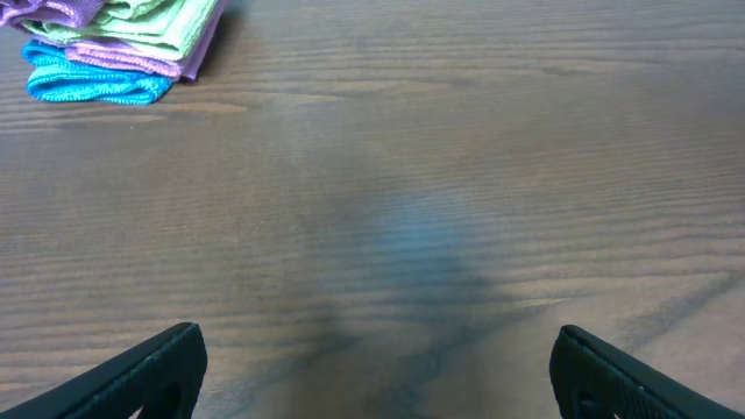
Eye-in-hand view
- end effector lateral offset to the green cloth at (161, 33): 14.6 cm to the left.
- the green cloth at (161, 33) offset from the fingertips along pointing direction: 21.2 cm.
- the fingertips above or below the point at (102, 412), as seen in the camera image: Above.
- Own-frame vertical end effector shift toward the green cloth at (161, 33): Up.
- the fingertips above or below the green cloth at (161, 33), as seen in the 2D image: Below.
